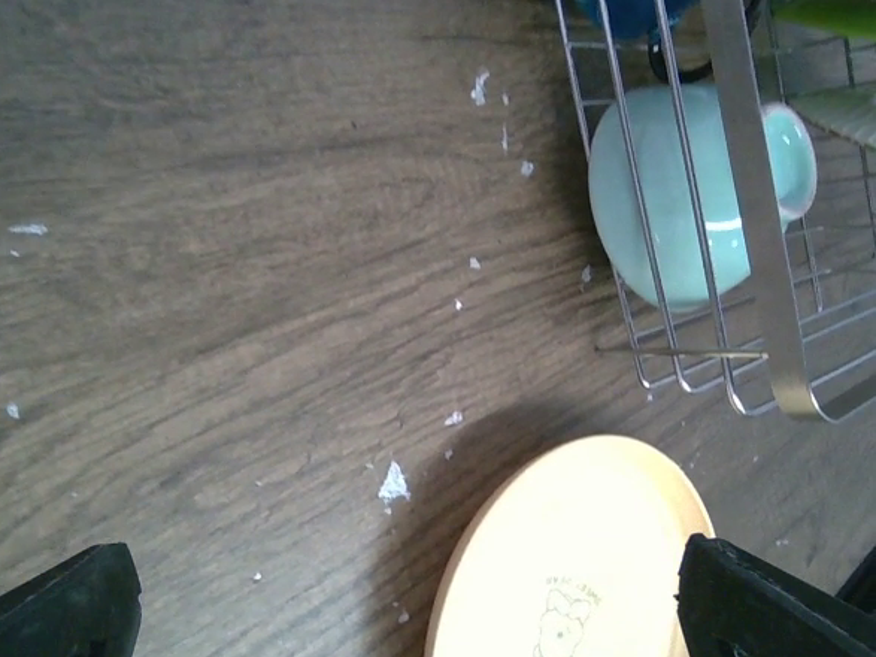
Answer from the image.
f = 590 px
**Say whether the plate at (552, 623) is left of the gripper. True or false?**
False.

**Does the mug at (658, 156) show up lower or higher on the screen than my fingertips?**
Higher.

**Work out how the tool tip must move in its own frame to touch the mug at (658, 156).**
115 mm right / 46 mm up / 207 mm forward.

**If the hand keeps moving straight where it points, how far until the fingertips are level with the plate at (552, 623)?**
140 mm.

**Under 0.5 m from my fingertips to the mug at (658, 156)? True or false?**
True.

